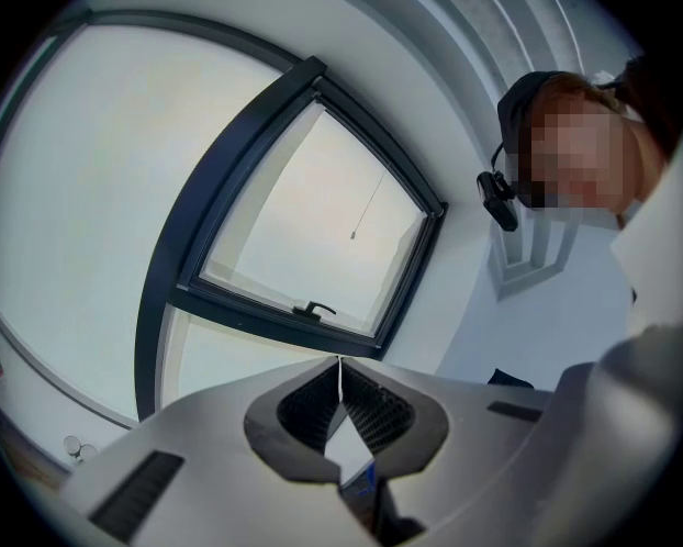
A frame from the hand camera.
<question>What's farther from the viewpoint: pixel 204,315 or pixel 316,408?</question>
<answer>Pixel 204,315, it's more distant.</answer>
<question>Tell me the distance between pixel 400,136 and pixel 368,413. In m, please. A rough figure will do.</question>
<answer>They're about 0.86 meters apart.</answer>
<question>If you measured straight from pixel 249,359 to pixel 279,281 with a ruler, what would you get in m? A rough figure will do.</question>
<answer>approx 0.33 meters</answer>
